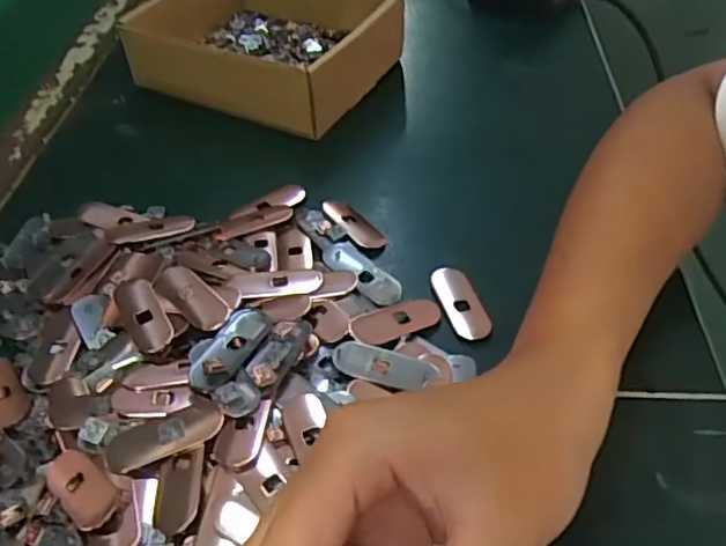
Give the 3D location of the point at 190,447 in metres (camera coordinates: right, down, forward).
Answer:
(-0.070, 0.071, 0.277)

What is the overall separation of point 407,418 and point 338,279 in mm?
167

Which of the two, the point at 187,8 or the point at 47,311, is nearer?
the point at 47,311

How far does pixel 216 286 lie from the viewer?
35.1 cm

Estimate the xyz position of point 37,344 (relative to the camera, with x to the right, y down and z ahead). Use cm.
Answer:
(-16.2, 3.5, 33.9)

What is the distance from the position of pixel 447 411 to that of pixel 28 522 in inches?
7.08

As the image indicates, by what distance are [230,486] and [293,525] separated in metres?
0.095

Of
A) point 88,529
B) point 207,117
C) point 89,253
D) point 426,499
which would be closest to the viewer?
point 426,499

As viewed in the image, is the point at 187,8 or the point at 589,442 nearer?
the point at 589,442

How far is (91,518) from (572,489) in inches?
7.00

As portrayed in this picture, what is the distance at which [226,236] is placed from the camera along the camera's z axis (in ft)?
1.261

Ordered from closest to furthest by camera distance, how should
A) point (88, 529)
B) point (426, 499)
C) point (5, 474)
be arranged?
point (426, 499) < point (88, 529) < point (5, 474)

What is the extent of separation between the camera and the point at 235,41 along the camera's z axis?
54.9cm

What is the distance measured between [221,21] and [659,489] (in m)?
0.477

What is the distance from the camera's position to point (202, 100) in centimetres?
48.5

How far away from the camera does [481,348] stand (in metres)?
0.327

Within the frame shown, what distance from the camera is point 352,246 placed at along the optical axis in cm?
38.0

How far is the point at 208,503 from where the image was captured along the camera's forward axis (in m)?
0.261

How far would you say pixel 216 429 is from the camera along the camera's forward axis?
11.02 inches

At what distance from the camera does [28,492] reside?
0.277 metres

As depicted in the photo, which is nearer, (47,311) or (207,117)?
(47,311)

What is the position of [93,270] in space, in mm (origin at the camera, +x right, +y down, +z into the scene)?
(-145, -2, 366)

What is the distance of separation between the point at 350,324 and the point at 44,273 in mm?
174
